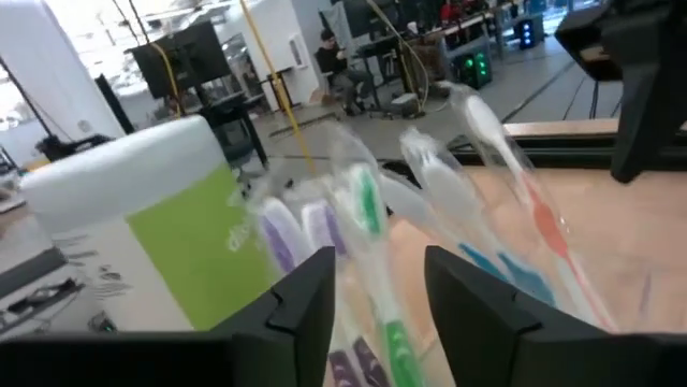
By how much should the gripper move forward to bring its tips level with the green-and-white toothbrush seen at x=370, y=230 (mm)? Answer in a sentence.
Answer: The along-axis distance from the fingertips to the green-and-white toothbrush seen at x=370, y=230 works out to 29 mm.
